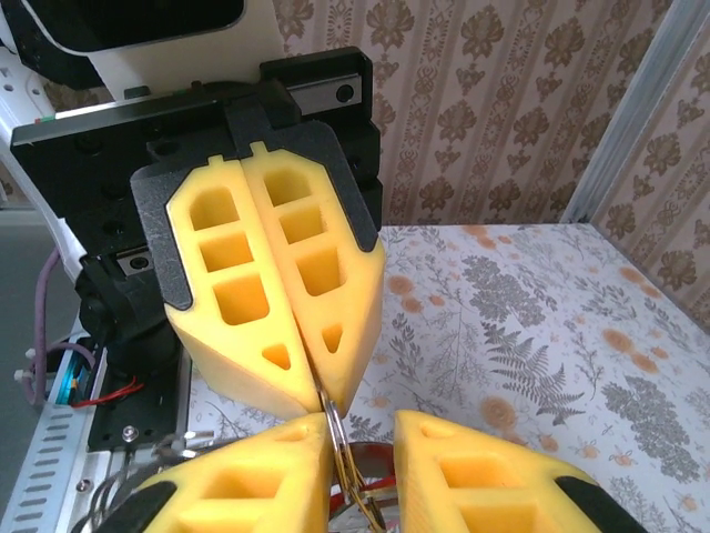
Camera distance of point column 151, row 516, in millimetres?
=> 57mm
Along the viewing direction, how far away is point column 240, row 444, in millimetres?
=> 75mm
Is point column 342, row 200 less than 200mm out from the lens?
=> yep
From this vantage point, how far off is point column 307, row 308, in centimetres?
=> 9.5cm
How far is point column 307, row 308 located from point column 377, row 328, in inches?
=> 0.9in
